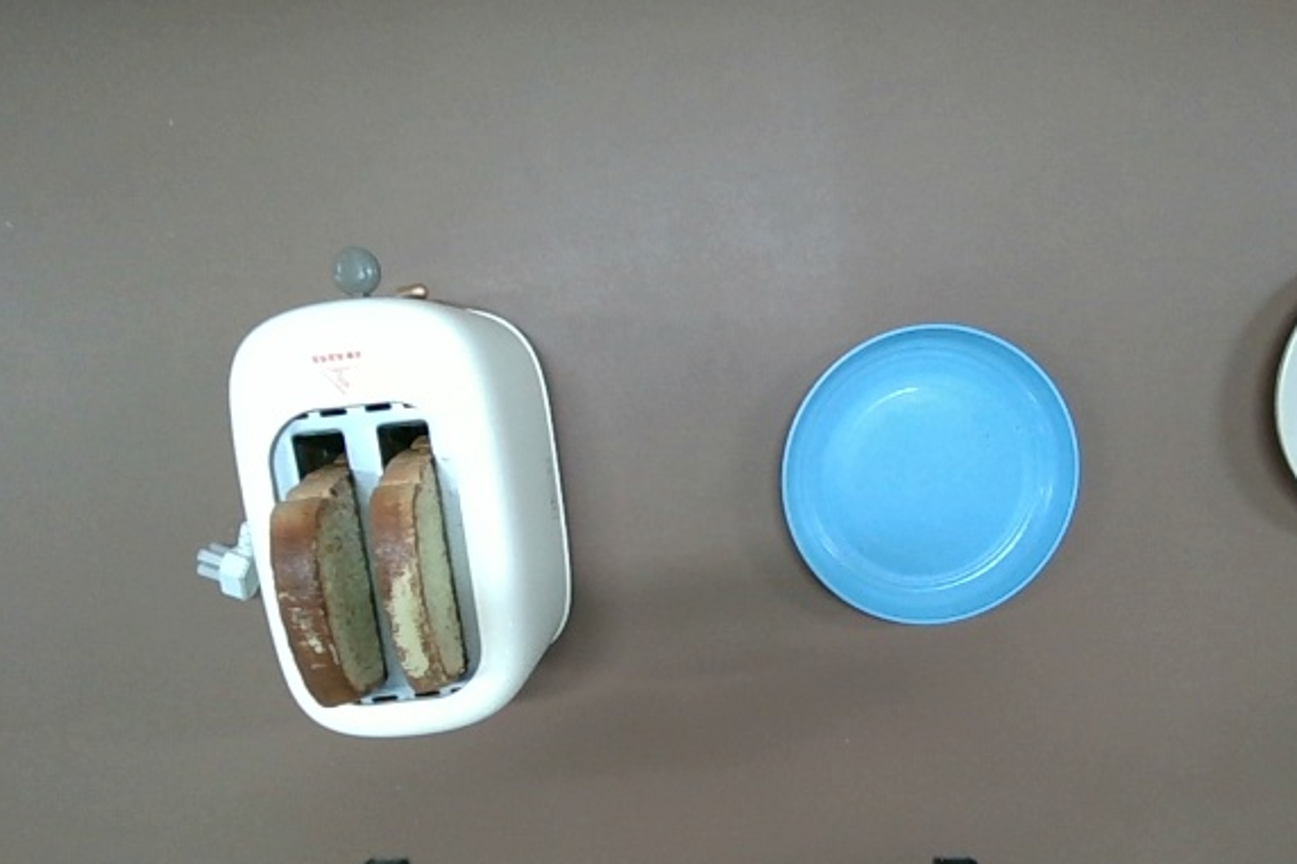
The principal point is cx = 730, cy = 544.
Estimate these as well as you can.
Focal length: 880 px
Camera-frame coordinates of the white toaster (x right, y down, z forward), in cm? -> (-11.4, -5.1, 45.2)
